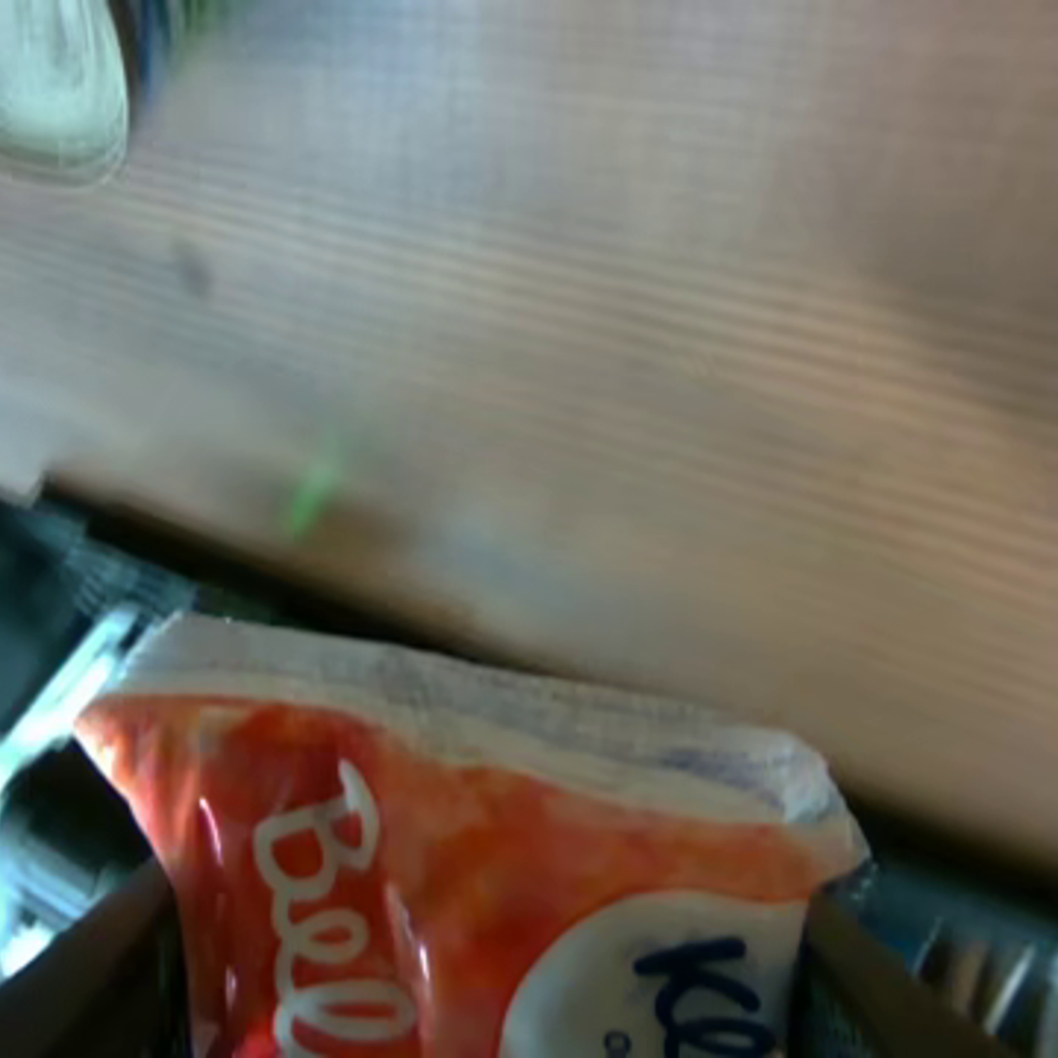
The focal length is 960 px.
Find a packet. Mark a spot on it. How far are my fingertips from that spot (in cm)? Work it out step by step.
Where the fingertips would meet: pixel (470, 877), depth ≈ 9.5 cm
Packet: pixel (498, 862), depth ≈ 8.2 cm
Forward = object depth − fingertip depth = 8.2 − 9.5 = -1.3 cm
Right of the fingertips ≈ 0.2 cm
Down from the fingertips ≈ -0.6 cm
Straight-line distance = √(forward² + right² + down²) = √((-1.3)² + 0.2² + (-0.6)²) = 1.4 cm
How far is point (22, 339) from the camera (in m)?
0.32
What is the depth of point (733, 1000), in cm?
7.7
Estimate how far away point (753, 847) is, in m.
0.08
